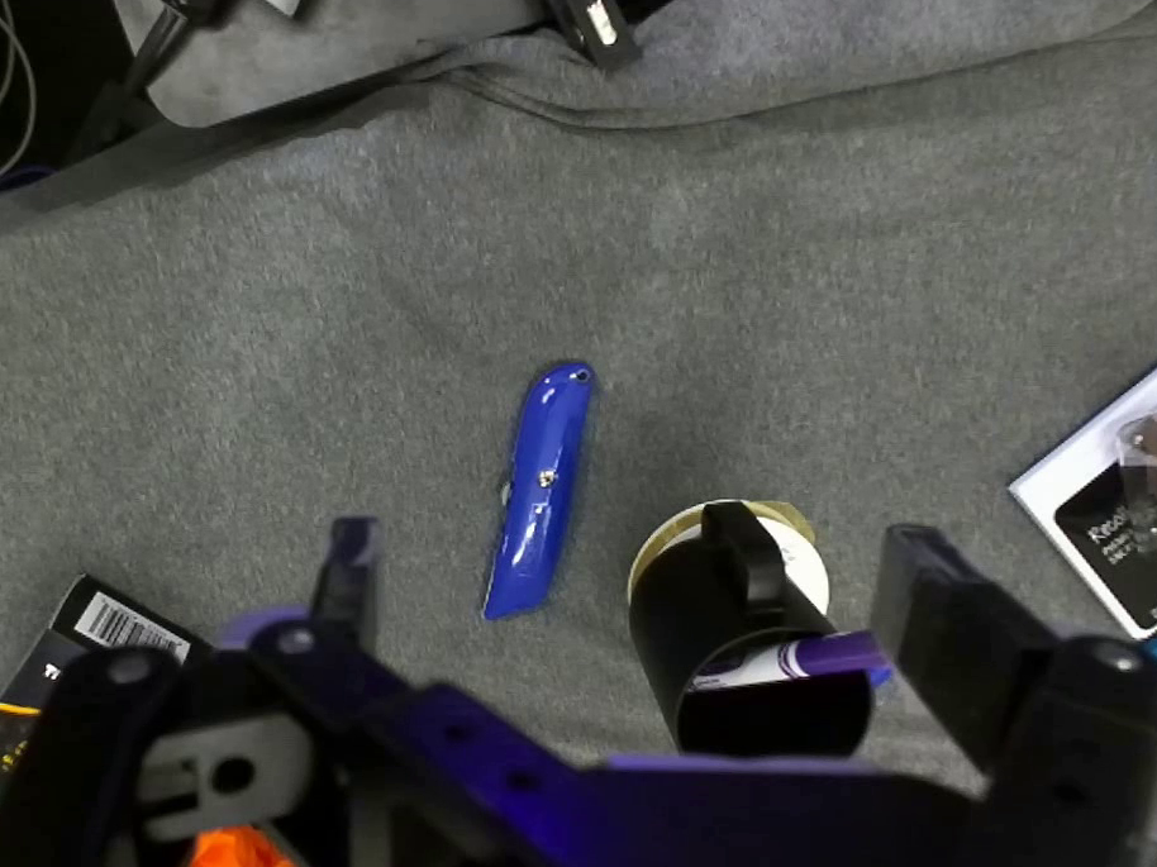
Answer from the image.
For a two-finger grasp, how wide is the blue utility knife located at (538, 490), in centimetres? 3.3 cm or so.
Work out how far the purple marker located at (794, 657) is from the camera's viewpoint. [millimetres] That's 364 mm.
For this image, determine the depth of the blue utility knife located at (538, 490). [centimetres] I'd estimate 45.8 cm.
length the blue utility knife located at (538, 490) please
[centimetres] I'd guess 13.3 cm.
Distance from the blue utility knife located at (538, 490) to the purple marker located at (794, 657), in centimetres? Straight line: 14.6 cm.
